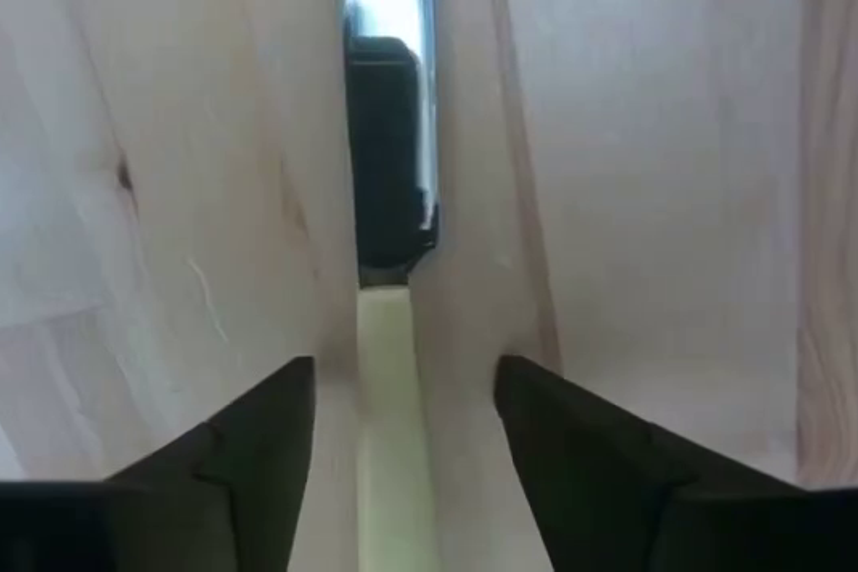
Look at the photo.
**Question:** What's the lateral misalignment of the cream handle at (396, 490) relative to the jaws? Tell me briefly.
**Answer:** Maybe 4 mm left.

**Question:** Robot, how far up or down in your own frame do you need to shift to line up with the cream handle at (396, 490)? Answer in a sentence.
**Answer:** Move 16 mm down.

